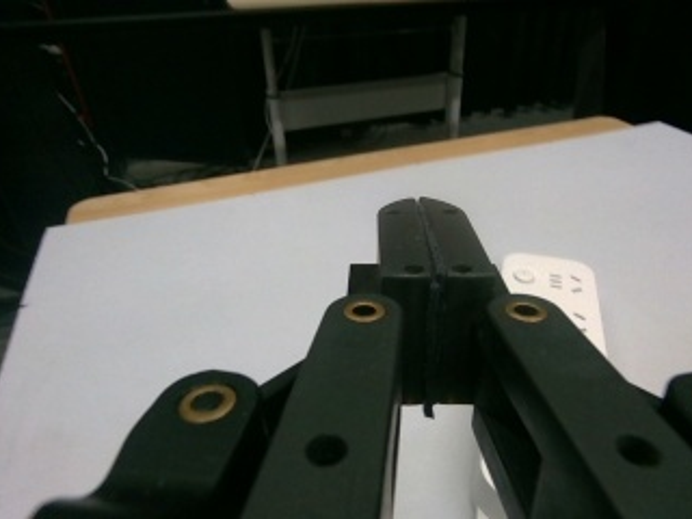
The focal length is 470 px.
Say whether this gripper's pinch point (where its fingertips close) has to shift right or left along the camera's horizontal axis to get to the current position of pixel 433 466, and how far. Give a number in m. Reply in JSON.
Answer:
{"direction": "right", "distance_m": 0.030}

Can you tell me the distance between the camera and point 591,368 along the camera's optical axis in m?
0.061

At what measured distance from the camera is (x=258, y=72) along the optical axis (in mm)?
2193

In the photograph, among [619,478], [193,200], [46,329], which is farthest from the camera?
[193,200]

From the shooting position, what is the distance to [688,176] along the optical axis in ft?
1.736

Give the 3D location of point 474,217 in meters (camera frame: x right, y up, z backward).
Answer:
(0.132, 0.043, -0.473)

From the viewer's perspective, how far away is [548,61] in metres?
2.642

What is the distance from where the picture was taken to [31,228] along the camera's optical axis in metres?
1.459

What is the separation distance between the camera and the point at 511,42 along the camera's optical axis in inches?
100.37

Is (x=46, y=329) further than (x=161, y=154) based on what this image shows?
No

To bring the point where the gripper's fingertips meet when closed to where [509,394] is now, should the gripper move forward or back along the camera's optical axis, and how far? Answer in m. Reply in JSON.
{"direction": "back", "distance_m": 0.043}

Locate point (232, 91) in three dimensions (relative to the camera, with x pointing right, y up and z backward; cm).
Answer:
(-49.9, 74.4, -212.6)

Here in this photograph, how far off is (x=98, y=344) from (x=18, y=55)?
1.347 meters

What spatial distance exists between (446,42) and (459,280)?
2542 millimetres

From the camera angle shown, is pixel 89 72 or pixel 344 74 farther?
pixel 344 74

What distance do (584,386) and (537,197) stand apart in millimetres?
485

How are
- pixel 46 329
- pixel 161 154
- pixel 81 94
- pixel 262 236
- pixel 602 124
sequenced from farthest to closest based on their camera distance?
pixel 161 154, pixel 81 94, pixel 602 124, pixel 262 236, pixel 46 329

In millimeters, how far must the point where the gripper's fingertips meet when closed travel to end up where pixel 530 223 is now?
390

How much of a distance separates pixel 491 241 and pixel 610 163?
0.259m

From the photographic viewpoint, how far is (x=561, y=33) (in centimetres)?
256.3

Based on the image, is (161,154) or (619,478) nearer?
(619,478)

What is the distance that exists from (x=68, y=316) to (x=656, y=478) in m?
0.416

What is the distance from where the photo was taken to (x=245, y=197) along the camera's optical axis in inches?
20.94

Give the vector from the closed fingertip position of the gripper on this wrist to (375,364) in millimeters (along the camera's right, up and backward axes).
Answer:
(-15, -12, 46)

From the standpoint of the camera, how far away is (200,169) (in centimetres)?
223.6

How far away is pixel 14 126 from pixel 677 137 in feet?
5.162

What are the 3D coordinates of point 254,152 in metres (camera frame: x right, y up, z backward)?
(-0.437, 0.516, -2.304)
